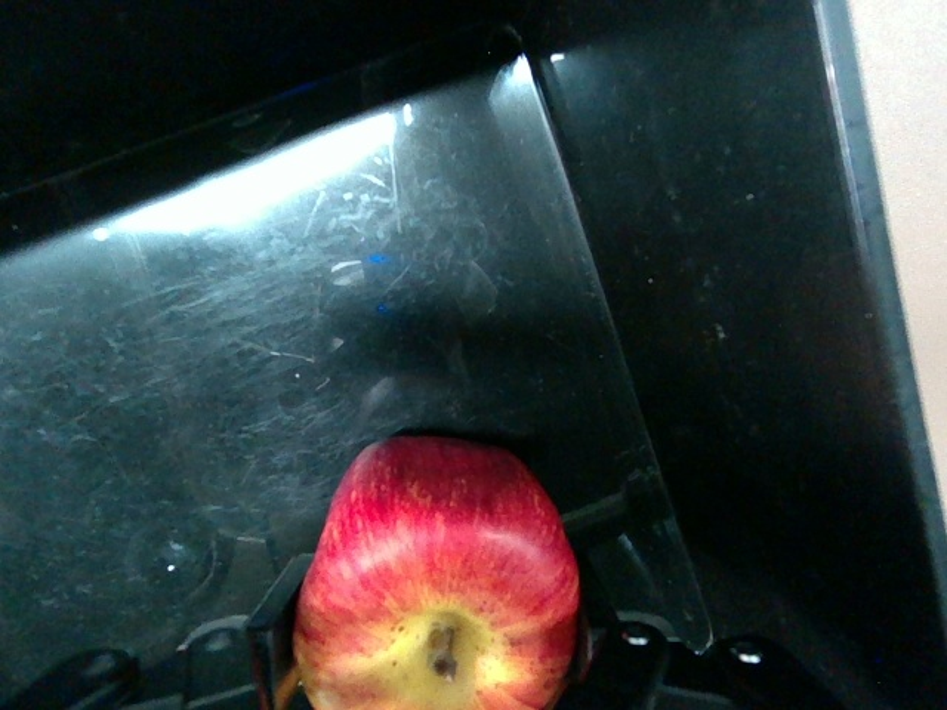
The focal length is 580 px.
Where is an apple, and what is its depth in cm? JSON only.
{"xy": [438, 595], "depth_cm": 11.5}
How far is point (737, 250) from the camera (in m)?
0.102
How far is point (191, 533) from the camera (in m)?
0.171
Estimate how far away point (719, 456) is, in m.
0.142
